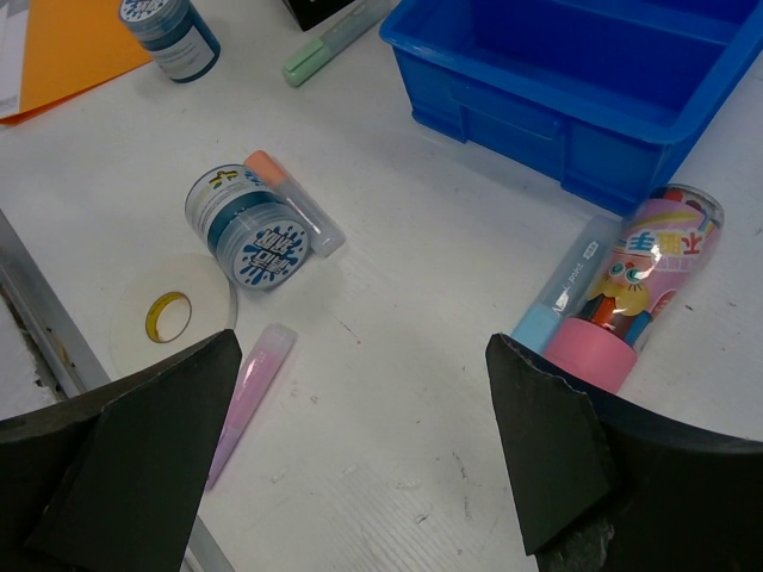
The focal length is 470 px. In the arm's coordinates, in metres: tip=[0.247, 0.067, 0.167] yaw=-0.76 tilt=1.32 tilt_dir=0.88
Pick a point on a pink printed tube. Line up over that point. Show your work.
Pink printed tube: pixel (260, 366)
Spot straight below the gripper: (435, 421)
Gap right in the image ≈ -0.122 m
Gap up in the image ≈ 0.041 m
Image right, in the arm's axes = (cos(yaw), sin(yaw)) = (cos(-0.76), sin(-0.76)) = (0.725, -0.689)
Image up, in the arm's axes = (-sin(yaw), cos(yaw)) = (0.689, 0.725)
Move = gap right × image right + gap up × image up = -0.122 × (0.725, -0.689) + 0.041 × (0.689, 0.725) = (-0.060, 0.114) m
Target = tip + move = (0.247, 0.067) + (-0.060, 0.114) = (0.187, 0.181) m
Length of the move = √((-0.060)² + 0.114²) = 0.129 m
Lined up already (within 0.02 m)? 0.129 ≥ 0.02, so no
